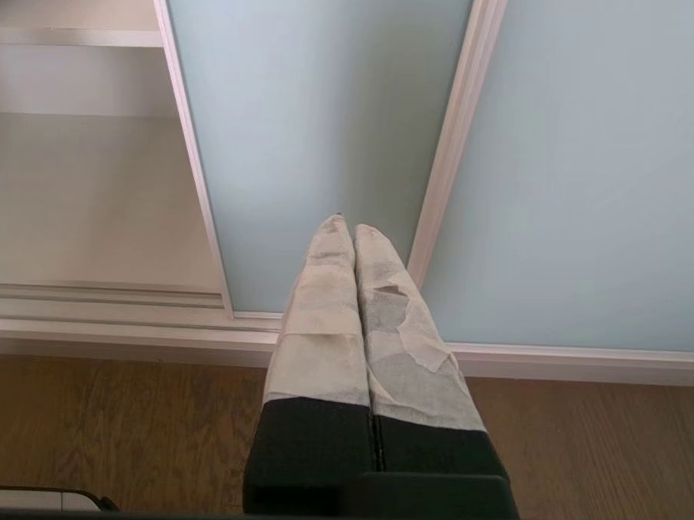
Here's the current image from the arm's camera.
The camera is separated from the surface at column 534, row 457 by 31.5 inches.
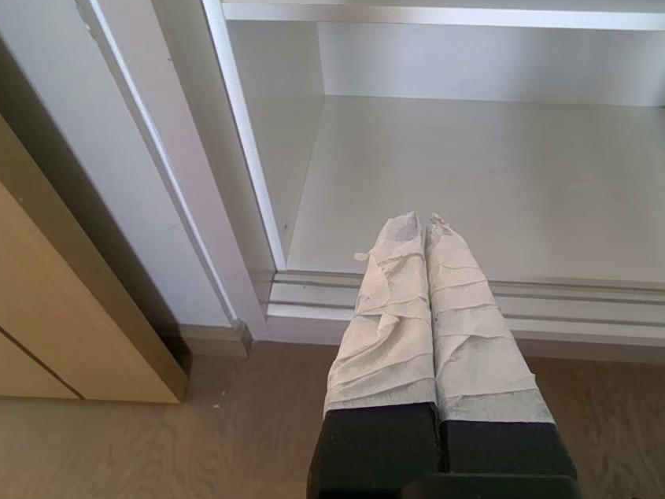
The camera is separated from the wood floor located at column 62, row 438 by 31.6 inches.
